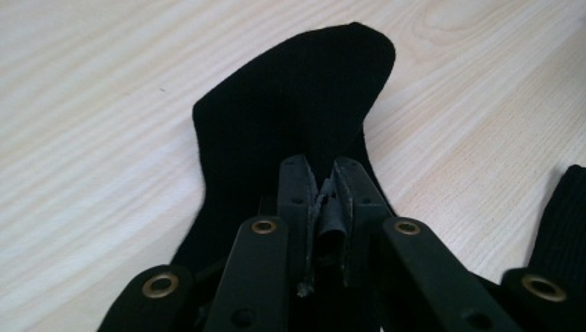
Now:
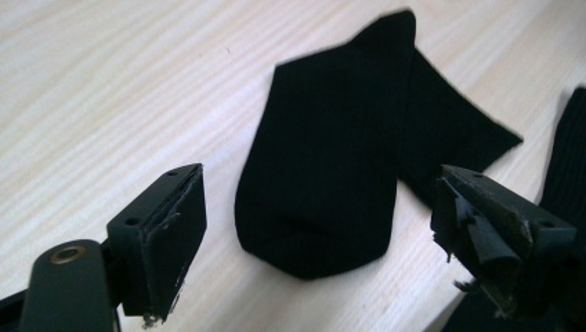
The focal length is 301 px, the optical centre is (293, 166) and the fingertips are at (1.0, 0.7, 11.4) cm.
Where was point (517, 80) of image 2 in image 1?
[503, 150]
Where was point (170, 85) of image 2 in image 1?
[84, 129]
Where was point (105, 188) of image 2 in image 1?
out of view
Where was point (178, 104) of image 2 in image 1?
[89, 156]
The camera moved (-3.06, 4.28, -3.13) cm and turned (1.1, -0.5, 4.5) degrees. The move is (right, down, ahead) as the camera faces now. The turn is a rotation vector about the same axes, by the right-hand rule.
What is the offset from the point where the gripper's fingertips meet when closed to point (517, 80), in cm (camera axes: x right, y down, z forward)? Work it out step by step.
Same point in image 1: (503, 150)
Lens distortion: small
With the camera's turn undone = (503, 150) rotated by (-1.1, 0.5, -4.5) degrees = (505, 139)
Disparity in y = 139 − 80 = 59 px
Pixels from centre = 139 − 166 = -27 px
Depth = (focal length × move down − pixels from centre × move ahead) / disparity = (301 × 4.28 − (-27) × (-3.13)) / 59 = (1288.28 − 84.51) / 59 = 1203.77 / 59 = 20.4 cm
Right of the camera ≈ 15.4 cm
Down from the camera ≈ -5.9 cm
Offset = (right, down, depth) − fingertips = (15.4, -5.9, 20.4) − (1.0, 0.7, 11.4) = (14.4, -6.6, 9.0) cm
Between the fingers? no
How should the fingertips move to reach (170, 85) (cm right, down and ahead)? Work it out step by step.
Same point in image 1: (84, 129)
Lens distortion: small
With the camera's turn undone = (84, 129) rotated by (-1.1, 0.5, -4.5) degrees = (86, 151)
Disparity in x = 86 − 170 = -84 px
Pixels from centre = 86 − 293 = -207 px
Depth = (focal length × move right − pixels from centre × move ahead) / disparity = (301 × (-3.06) − (-207) × (-3.13)) / (-84) = (-921.06 − 647.91) / (-84) = -1568.97 / (-84) = 18.7 cm
Right of the camera = (x − centre x) × depth / focal length = (170 − 293) × 18.7 / 301 = -7.6 cm
Down from the camera = (y − centre y) × depth / focal length = (85 − 166) × 18.7 / 301 = -5.0 cm
Offset = (right, down, depth) − fingertips = (-7.6, -5.0, 18.7) − (1.0, 0.7, 11.4) = (-8.6, -5.7, 7.3) cm
Between the fingers? no
